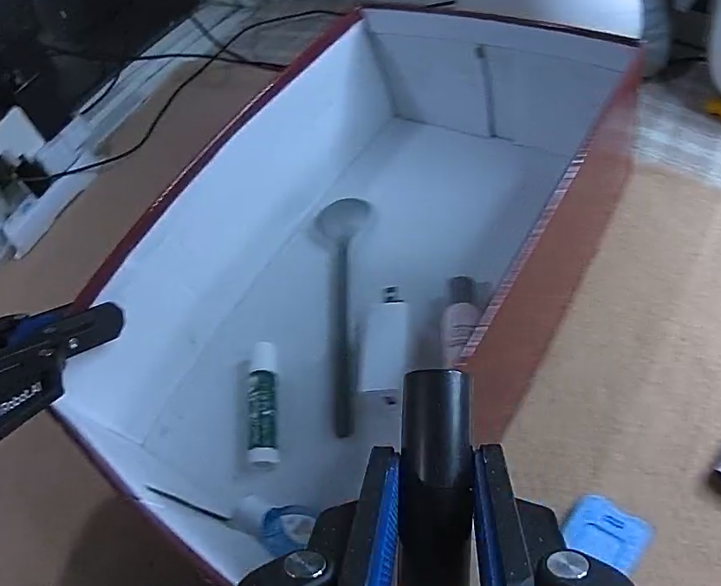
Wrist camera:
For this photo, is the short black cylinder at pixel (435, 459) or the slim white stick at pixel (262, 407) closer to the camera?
short black cylinder
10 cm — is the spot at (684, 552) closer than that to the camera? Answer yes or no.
No.
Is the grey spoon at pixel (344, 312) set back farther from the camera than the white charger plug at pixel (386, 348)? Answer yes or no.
Yes.
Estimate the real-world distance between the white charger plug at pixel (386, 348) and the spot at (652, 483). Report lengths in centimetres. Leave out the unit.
14.2
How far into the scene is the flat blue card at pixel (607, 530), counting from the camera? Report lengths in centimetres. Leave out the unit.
20.1
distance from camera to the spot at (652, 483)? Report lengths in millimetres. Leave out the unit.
209
